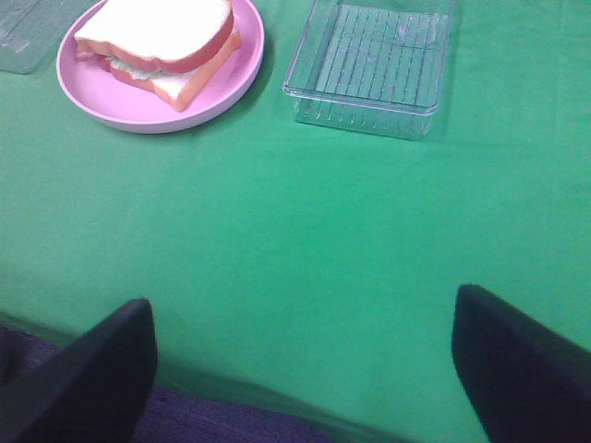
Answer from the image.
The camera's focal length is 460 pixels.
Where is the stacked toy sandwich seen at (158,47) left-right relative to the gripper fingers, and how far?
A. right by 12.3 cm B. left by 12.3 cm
B.
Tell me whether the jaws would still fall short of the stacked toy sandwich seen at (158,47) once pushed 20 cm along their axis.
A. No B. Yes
B.
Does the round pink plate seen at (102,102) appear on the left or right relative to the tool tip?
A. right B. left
B.
